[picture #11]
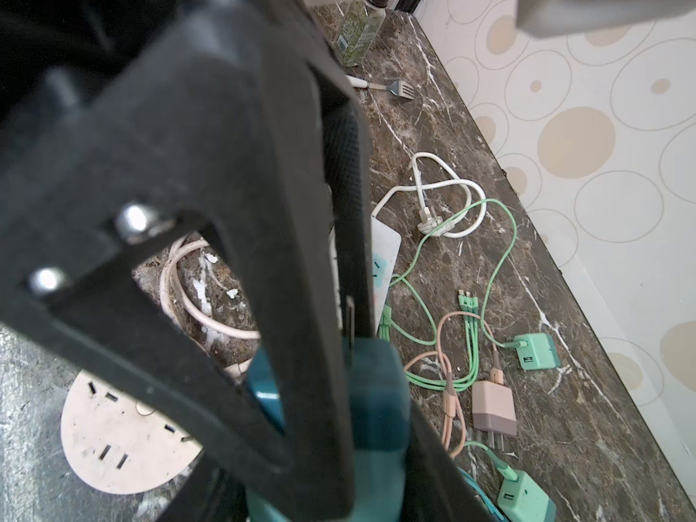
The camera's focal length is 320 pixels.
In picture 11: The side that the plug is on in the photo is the right.
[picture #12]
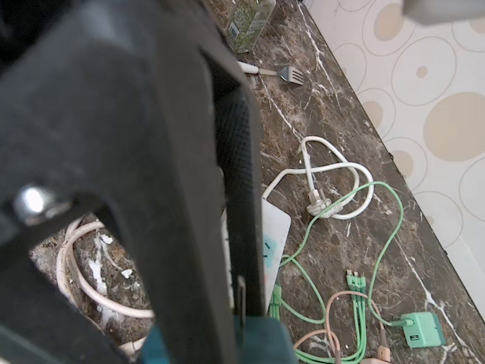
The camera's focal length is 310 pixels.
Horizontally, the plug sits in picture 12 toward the right.
